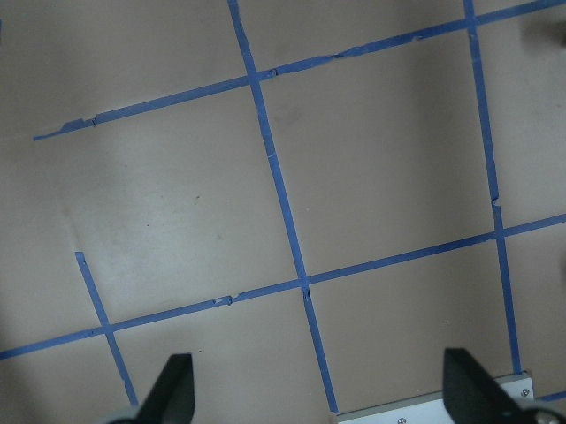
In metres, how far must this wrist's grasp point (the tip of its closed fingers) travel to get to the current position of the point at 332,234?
0.326

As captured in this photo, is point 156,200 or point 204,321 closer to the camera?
point 156,200

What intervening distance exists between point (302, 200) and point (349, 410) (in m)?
0.286

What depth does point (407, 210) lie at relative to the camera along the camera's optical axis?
47.7cm

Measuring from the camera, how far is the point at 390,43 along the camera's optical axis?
0.437 metres

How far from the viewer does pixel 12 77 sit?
436 mm

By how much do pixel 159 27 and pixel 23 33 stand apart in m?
0.143

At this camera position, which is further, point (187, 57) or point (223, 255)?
point (223, 255)

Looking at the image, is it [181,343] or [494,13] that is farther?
[181,343]

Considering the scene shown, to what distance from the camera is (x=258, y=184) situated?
1.532 ft

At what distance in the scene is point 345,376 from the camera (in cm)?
52.3

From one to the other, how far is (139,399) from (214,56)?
42.9 centimetres

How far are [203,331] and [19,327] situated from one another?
22.5cm

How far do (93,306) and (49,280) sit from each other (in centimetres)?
6.0

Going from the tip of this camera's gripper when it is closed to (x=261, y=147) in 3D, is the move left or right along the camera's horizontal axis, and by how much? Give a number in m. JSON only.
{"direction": "left", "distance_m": 0.038}

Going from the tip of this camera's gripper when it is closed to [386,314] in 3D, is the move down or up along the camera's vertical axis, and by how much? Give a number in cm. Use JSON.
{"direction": "down", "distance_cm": 6.8}

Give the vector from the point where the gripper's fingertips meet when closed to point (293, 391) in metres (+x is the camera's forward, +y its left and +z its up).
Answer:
(0.367, 0.001, -0.173)

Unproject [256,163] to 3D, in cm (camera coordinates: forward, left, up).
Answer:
(46.2, 3.2, 5.4)

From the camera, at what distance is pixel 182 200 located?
1.541 feet

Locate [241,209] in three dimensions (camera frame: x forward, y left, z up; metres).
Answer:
(0.473, 0.049, 0.003)

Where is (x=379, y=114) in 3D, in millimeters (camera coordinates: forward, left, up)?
(453, -104, 108)

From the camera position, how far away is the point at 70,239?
47.7 cm

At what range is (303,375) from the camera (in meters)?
0.522

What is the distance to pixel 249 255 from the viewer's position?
48.5cm

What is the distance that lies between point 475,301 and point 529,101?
0.241 m
